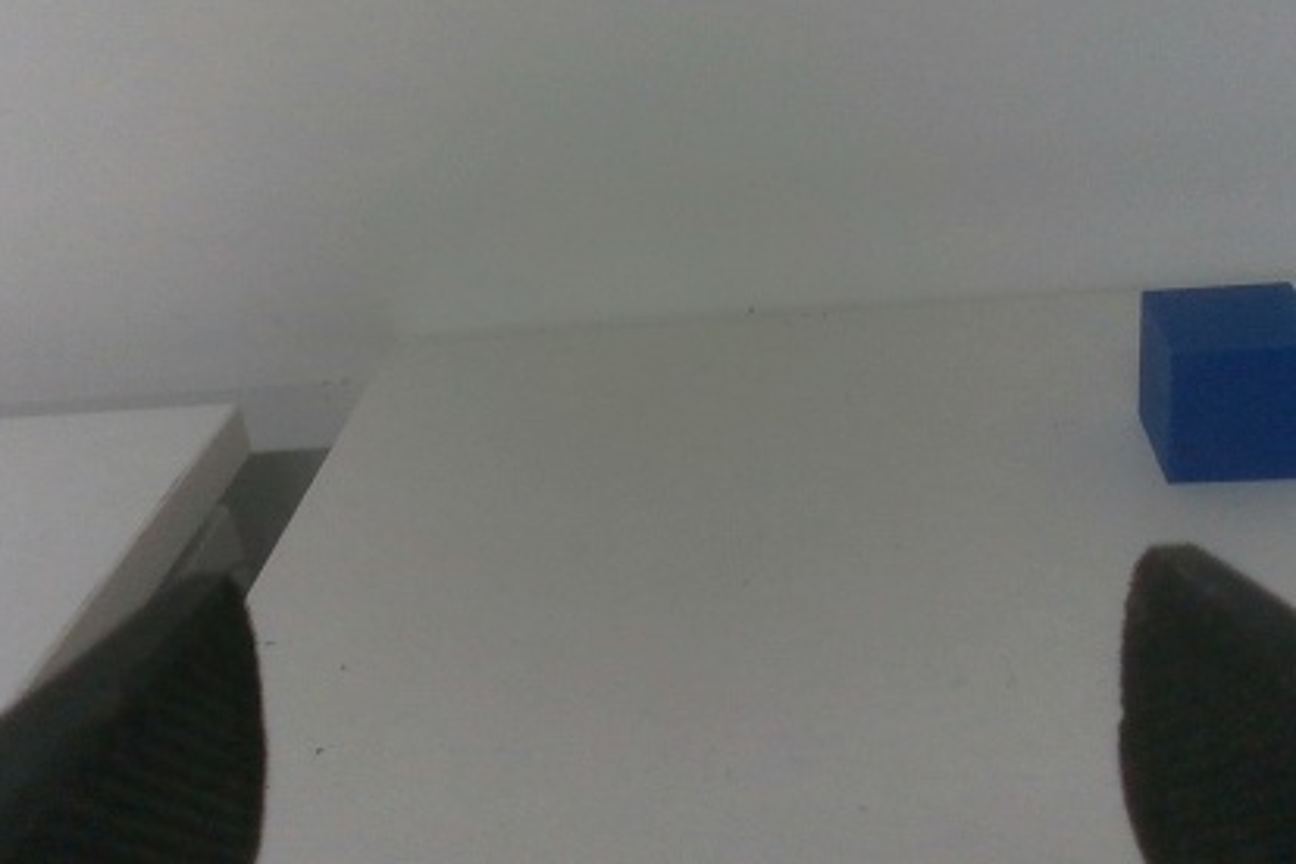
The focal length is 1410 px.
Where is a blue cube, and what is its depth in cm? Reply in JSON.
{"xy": [1231, 342], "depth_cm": 46.7}
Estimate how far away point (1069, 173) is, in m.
0.611
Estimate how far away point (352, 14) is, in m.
0.607
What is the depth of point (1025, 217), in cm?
62.0
